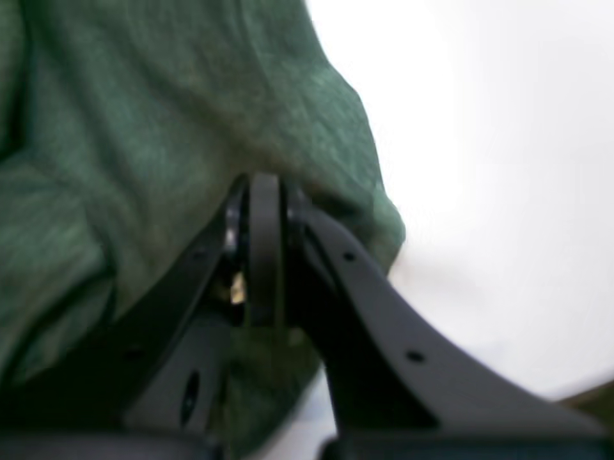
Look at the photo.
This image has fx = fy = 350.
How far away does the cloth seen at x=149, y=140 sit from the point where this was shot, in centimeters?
Its depth is about 12.4 cm.
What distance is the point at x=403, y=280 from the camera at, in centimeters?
14.9 cm or so.
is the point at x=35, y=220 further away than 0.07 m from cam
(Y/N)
Y.
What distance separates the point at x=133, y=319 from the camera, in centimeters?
About 6.2 cm from the camera.
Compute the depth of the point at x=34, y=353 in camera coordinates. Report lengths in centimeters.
Roughly 12.1 cm.
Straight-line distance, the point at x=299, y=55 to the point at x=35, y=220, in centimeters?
Estimated: 11.2 cm.
